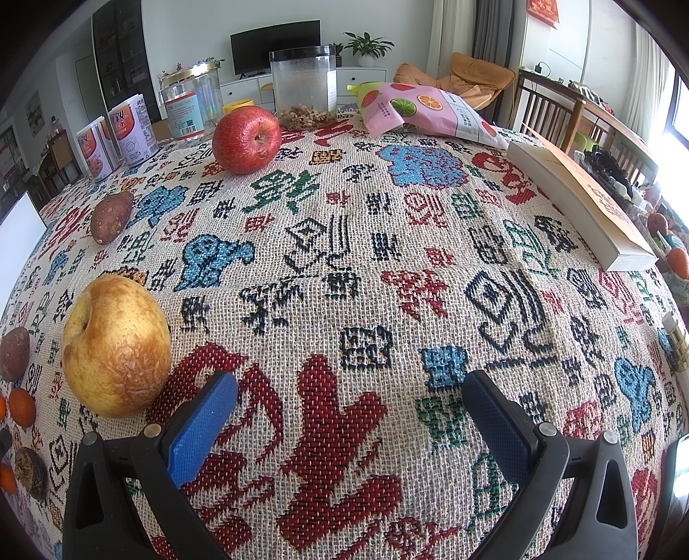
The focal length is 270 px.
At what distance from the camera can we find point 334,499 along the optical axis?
0.08 m

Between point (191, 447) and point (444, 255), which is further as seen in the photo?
point (444, 255)

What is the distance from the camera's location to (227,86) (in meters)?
1.75

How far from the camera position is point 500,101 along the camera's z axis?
142.5 cm

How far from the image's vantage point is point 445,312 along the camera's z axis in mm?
128

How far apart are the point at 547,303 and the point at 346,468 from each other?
142mm

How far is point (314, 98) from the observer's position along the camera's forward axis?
0.868 ft

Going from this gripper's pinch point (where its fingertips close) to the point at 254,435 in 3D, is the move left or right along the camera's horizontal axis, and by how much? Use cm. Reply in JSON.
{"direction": "left", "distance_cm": 4.1}

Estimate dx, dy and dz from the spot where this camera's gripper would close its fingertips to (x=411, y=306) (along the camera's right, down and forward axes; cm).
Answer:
(3.0, -3.1, 0.0)

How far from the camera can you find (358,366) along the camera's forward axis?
0.379ft

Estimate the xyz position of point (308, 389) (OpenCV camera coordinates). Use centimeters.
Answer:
(-1.7, 4.0, 11.0)

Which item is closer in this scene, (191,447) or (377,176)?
(191,447)

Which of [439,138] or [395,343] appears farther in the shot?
[439,138]

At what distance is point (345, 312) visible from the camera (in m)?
0.13

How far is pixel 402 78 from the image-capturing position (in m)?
1.31

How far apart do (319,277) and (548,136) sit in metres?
2.01

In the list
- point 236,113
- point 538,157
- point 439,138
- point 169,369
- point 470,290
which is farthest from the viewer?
point 439,138

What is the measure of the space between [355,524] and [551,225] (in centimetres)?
25.6

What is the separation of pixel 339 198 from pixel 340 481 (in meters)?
0.18

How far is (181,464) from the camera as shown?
0.180ft

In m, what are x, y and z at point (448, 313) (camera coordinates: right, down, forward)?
(0.051, 0.009, 0.128)

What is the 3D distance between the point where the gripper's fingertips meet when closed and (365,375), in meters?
0.02

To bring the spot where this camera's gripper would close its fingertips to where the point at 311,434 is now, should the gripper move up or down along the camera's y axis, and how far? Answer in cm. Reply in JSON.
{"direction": "down", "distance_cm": 2.0}

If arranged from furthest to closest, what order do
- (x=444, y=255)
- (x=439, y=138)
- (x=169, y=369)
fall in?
(x=439, y=138)
(x=444, y=255)
(x=169, y=369)

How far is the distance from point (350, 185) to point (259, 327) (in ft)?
0.45

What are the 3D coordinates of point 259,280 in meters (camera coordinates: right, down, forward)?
(-0.050, -0.009, 0.144)

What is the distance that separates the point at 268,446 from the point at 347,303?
0.08 meters
